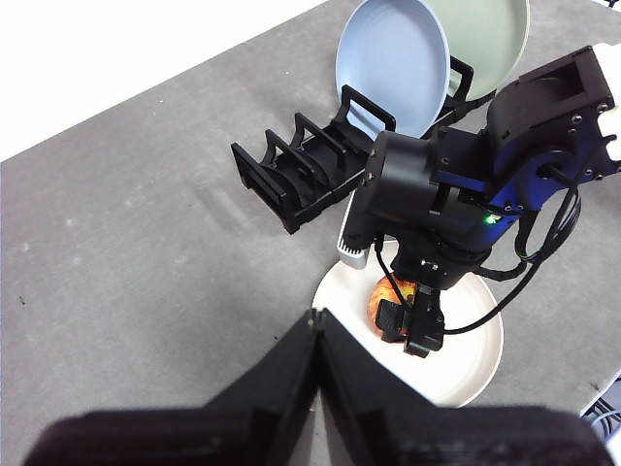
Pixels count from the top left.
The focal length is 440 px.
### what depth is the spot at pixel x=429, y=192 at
Measured from the camera, the spot at pixel x=429, y=192 is 29.4 centimeters away.

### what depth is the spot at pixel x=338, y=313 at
Measured from the camera, the spot at pixel x=338, y=313 is 50.4 centimeters away.

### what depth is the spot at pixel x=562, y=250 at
Measured from the camera, the spot at pixel x=562, y=250 is 53.1 centimeters away.

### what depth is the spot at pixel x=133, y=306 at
Measured from the camera, the spot at pixel x=133, y=306 is 53.9 centimeters away.

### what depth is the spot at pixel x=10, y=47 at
Measured from the camera, the spot at pixel x=10, y=47 is 61.9 centimeters away.

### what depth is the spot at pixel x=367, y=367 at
Measured from the camera, the spot at pixel x=367, y=367 is 9.2 centimeters away.

